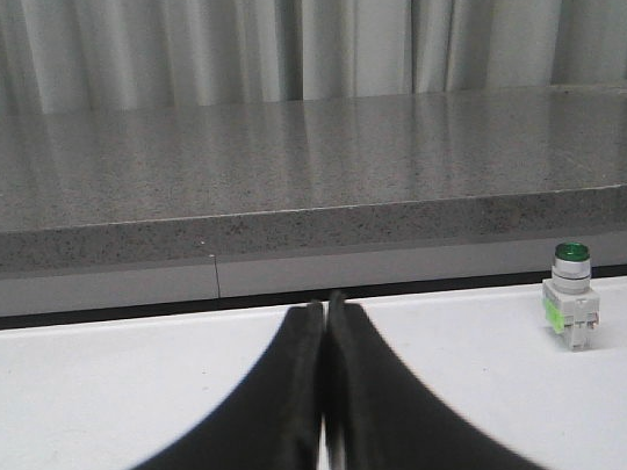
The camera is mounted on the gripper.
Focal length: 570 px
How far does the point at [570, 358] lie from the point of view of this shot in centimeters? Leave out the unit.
44.1

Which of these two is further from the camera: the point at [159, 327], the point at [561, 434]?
point at [159, 327]

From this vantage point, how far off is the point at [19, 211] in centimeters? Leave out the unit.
55.1

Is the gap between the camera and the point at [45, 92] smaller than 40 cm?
no

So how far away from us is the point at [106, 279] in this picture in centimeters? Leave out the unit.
53.2

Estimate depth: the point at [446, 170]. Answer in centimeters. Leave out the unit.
59.3

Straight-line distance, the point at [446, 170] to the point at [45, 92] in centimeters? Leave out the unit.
80.4

